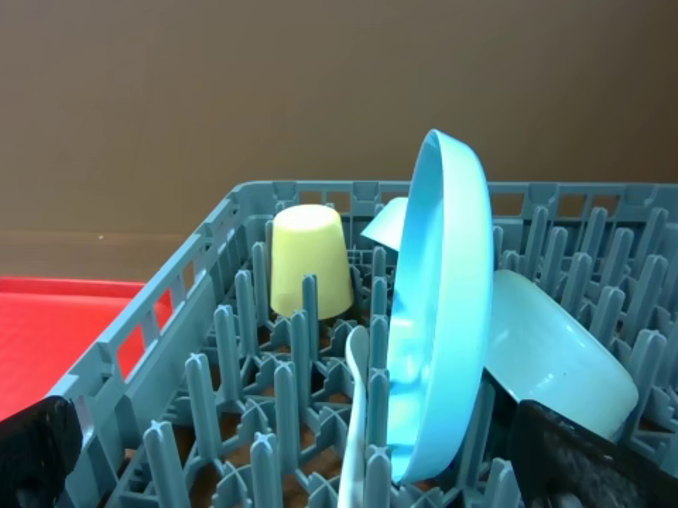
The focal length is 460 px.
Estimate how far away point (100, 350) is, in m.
0.262
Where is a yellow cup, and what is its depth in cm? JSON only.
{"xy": [310, 253], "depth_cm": 37.2}
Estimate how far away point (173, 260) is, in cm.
35.7
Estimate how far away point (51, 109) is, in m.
0.625
